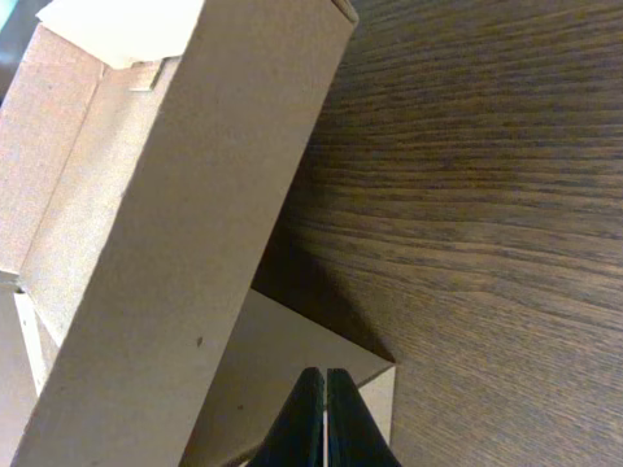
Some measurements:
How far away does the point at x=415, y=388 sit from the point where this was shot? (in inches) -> 6.6 in
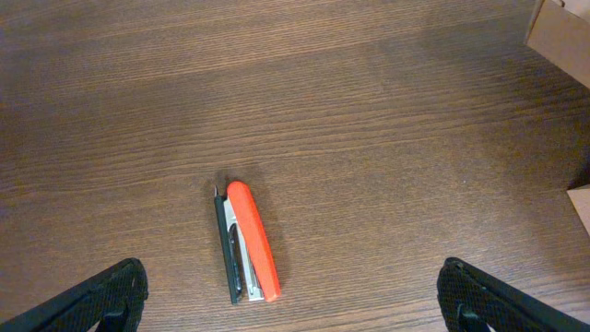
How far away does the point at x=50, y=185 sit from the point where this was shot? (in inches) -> 12.0 in
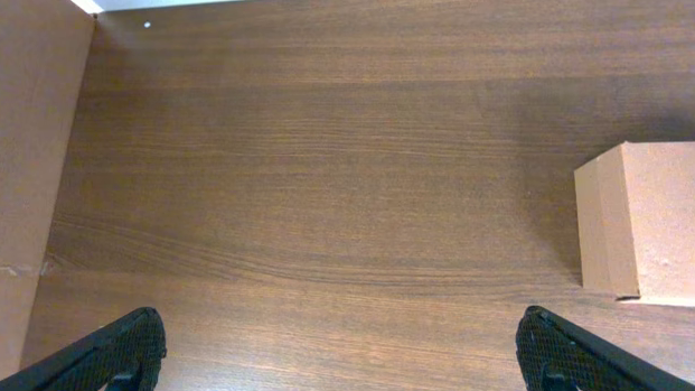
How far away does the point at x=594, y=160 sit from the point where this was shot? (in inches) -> 14.7 in
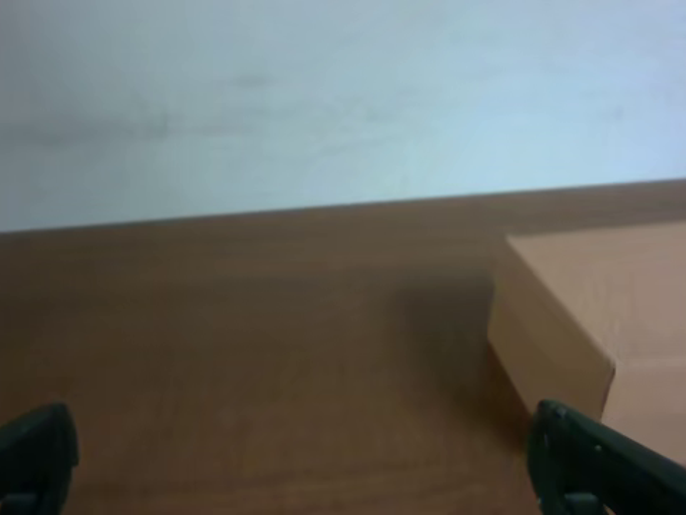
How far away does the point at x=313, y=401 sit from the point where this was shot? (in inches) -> 14.1 in
